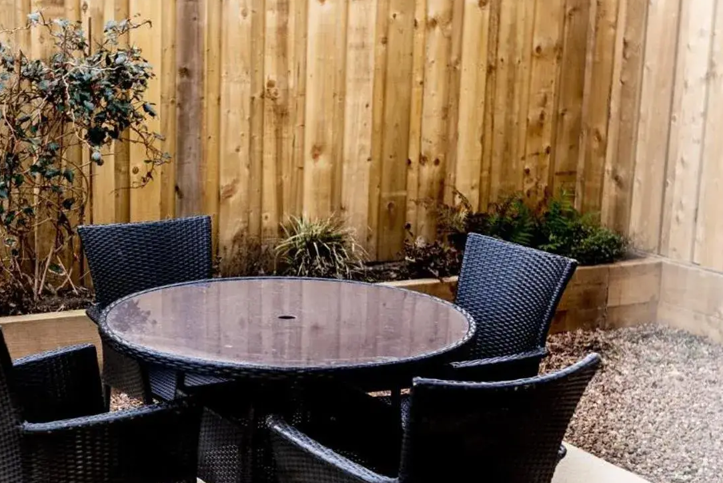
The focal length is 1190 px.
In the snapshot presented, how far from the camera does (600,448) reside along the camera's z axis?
444 cm

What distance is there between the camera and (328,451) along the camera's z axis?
8.58 feet

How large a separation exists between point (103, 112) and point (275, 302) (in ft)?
4.96

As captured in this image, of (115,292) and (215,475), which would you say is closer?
(215,475)

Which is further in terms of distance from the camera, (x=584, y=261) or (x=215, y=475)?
(x=584, y=261)

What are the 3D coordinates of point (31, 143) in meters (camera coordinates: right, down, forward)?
(-1.35, -0.40, 4.79)

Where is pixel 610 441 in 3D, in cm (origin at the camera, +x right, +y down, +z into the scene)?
(93, 75, 452)

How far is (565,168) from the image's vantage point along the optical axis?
636 centimetres

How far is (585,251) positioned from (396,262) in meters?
0.94

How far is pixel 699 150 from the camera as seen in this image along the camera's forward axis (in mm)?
5779

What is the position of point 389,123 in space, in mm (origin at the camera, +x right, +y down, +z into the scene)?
(132, -562, 5802)

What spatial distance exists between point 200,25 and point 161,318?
2280 millimetres

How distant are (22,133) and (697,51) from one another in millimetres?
3136

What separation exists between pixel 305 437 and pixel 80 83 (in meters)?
2.38

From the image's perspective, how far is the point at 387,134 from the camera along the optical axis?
581cm

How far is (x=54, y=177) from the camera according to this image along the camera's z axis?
15.6 ft

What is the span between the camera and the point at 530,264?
12.2ft

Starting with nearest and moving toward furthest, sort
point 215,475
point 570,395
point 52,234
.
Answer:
point 570,395
point 215,475
point 52,234

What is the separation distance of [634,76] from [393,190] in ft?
4.44

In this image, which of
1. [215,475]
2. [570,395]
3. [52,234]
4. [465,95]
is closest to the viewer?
[570,395]

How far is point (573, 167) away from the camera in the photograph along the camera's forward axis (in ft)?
20.9

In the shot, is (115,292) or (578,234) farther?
(578,234)

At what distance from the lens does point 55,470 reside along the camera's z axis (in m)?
2.77
